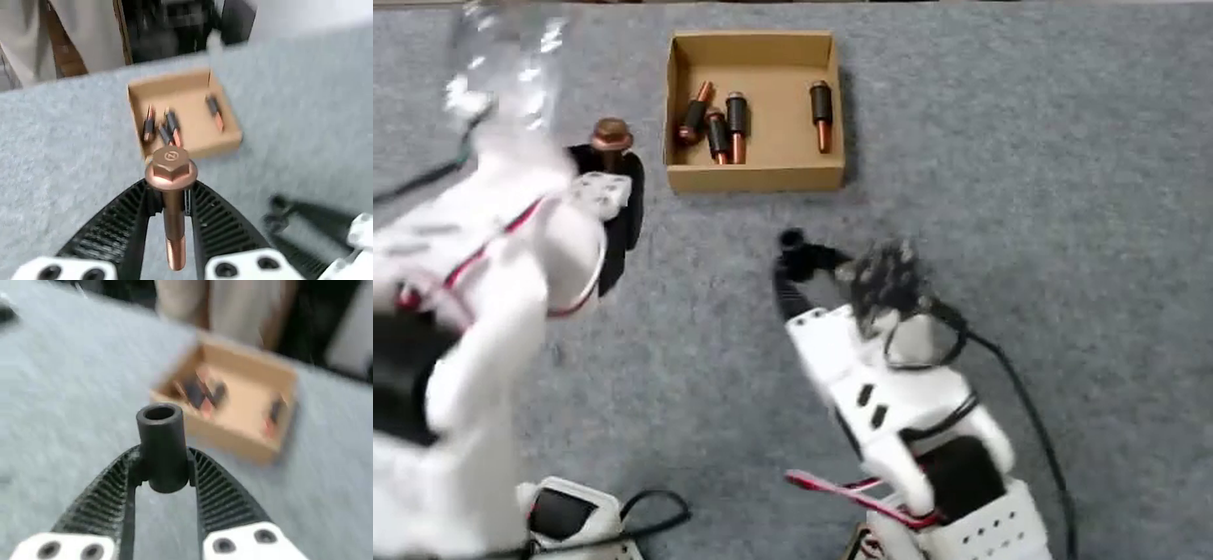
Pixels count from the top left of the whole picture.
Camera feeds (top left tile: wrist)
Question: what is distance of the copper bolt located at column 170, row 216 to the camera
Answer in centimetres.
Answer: approximately 13.0 centimetres

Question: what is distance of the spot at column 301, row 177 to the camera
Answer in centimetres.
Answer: approximately 41.6 centimetres

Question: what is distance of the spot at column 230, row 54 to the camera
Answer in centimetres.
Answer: approximately 58.3 centimetres

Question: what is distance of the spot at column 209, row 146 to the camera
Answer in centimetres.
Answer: approximately 43.8 centimetres

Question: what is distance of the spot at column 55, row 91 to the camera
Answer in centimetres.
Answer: approximately 55.0 centimetres

